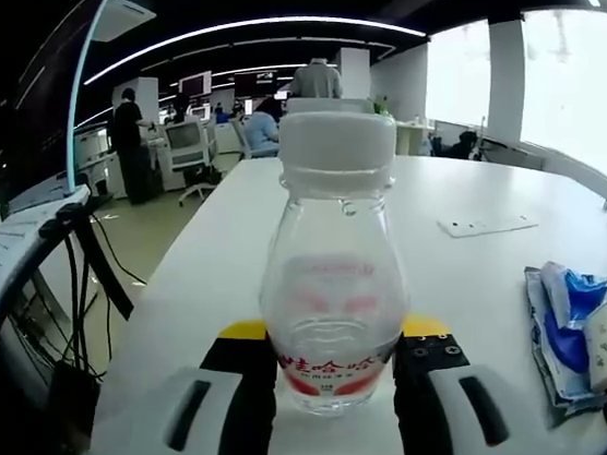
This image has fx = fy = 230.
Locate the bottle and estimate the distance from the camera (mm). Answer in JSON.
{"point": [333, 279], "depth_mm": 63}
How far does the spot at pixel <510, 143> lie from the point of view of this shot (mm)? Answer in JSON.
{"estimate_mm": 1750}
Estimate the camera's range to the flat white card. Answer in mm. Answer in JSON.
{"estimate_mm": 338}
What's the distance from my viewpoint to the spot at pixel <414, 87> (mm)? Answer in JSON.
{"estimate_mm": 3633}
